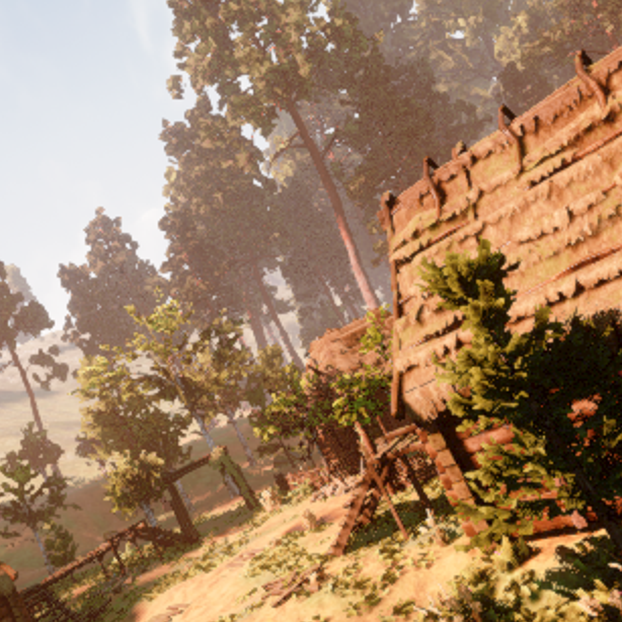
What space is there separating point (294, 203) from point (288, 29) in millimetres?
21065

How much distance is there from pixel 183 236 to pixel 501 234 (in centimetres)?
5851

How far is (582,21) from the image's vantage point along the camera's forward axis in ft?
221

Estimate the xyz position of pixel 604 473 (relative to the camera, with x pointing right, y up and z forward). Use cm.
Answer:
(521, -301, 1247)

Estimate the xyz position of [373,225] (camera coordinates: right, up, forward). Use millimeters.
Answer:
(5634, 7935, 66769)

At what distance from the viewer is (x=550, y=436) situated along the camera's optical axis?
1042 cm

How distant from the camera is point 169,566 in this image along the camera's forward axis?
26.0m

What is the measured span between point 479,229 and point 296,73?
55061mm

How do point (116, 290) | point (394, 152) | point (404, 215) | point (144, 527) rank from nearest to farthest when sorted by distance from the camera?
point (404, 215) → point (144, 527) → point (394, 152) → point (116, 290)

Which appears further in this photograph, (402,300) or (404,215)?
(404,215)

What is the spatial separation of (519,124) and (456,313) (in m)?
4.71

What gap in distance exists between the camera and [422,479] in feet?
71.0

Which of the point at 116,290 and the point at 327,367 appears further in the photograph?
the point at 116,290

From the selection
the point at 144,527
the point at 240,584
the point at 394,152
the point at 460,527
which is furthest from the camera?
the point at 394,152

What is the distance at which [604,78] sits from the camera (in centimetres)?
1475

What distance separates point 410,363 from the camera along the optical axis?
1405 cm

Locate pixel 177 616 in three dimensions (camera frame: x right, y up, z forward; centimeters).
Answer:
(-414, -954, 1882)

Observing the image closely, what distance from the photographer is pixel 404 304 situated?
1560 centimetres

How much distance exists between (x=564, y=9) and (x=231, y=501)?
5747 cm

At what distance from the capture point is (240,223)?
79506 millimetres

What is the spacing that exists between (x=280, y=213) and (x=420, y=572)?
67.9 m

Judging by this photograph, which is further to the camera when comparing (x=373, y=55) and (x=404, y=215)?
(x=373, y=55)

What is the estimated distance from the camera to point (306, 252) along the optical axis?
80068 mm
